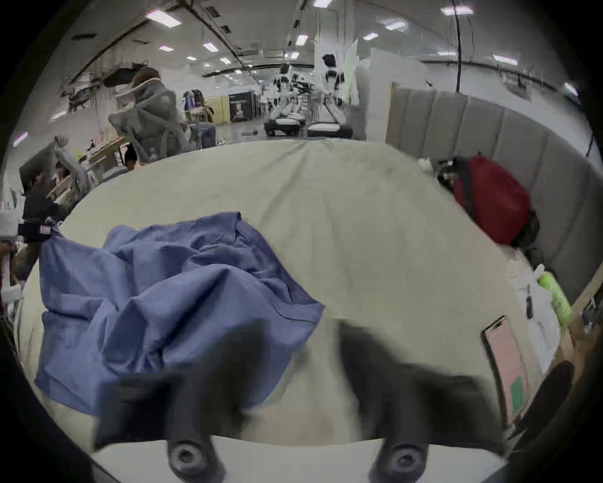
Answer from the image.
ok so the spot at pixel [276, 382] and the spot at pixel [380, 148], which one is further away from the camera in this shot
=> spot at pixel [380, 148]
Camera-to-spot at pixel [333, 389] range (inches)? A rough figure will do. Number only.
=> 5
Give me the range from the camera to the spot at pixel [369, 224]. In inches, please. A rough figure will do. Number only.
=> 11
